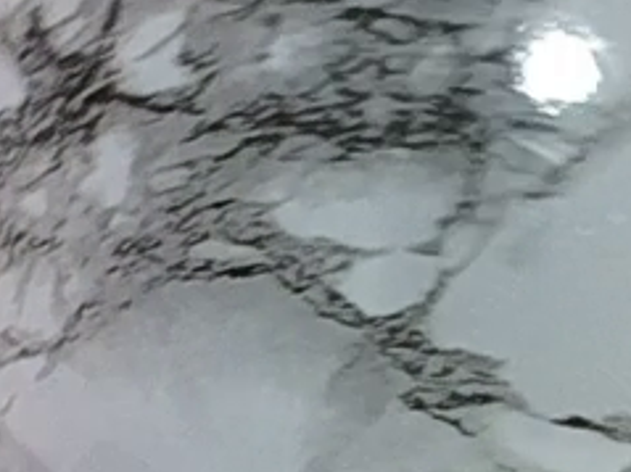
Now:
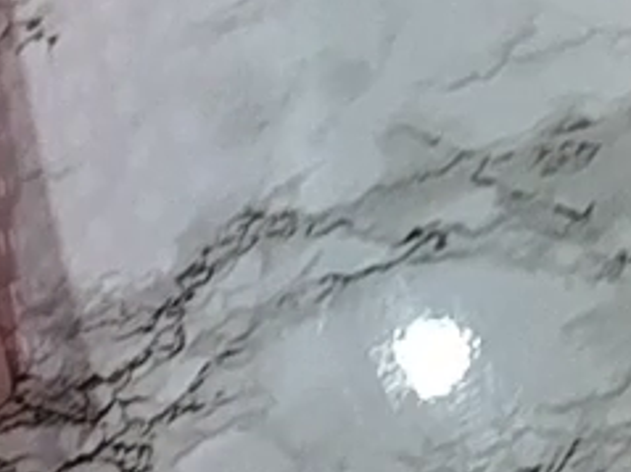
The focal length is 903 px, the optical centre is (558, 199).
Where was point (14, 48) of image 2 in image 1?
out of view
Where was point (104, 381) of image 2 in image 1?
out of view
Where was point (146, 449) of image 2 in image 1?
out of view
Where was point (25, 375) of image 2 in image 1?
out of view
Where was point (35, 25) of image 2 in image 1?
out of view
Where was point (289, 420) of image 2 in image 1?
out of view
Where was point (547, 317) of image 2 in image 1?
out of view
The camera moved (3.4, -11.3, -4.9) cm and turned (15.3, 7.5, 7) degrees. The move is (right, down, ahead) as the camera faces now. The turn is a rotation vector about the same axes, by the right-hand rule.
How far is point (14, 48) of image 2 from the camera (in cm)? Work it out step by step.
Same point in image 1: out of view, so can't triangulate
Estimated depth: about 22.3 cm
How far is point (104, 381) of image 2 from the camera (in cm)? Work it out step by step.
Same point in image 1: out of view, so can't triangulate
Estimated depth: about 20.4 cm
